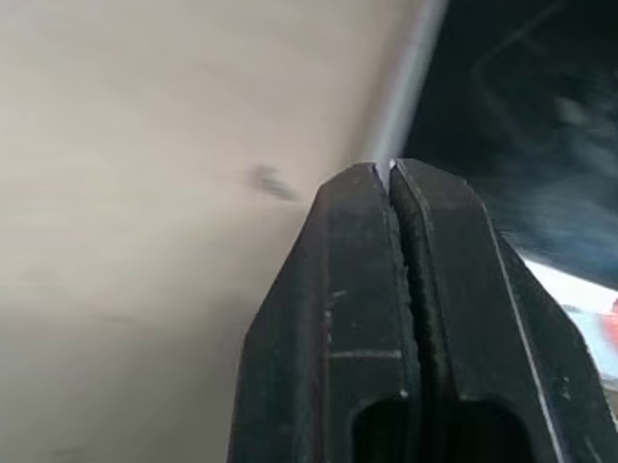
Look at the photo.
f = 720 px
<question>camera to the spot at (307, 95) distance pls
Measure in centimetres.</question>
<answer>About 14.0 centimetres.</answer>
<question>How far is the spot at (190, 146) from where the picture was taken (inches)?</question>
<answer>5.1 inches, roughly.</answer>
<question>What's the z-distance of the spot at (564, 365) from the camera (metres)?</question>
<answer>0.063 metres.</answer>
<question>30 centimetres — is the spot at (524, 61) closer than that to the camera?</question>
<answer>yep</answer>
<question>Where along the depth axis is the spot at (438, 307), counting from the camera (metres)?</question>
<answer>Around 0.065 metres.</answer>
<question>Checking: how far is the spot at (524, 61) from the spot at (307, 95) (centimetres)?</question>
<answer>It comes to 4.8 centimetres.</answer>
